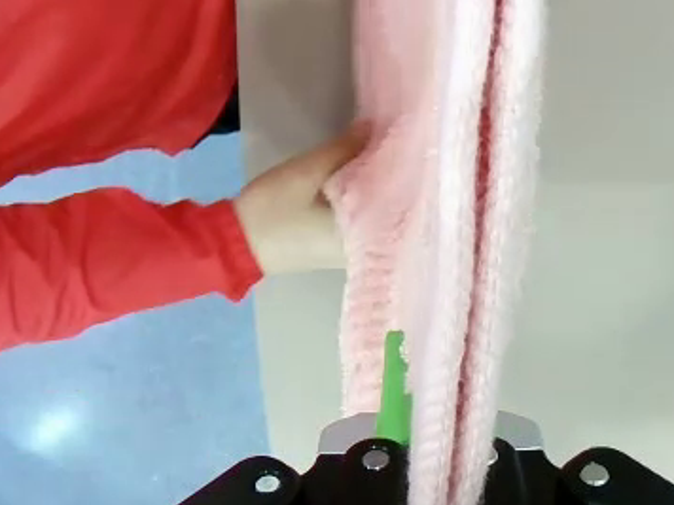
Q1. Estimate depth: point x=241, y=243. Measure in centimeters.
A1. Around 49.5 centimeters.

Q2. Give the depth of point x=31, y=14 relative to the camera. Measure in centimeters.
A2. Around 41.3 centimeters.

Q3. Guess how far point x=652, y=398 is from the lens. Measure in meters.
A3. Around 0.507 meters.

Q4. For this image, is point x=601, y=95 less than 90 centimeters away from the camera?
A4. Yes.

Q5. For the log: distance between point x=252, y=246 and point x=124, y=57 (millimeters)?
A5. Around 180 millimeters.

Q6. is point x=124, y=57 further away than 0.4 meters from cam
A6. Yes.

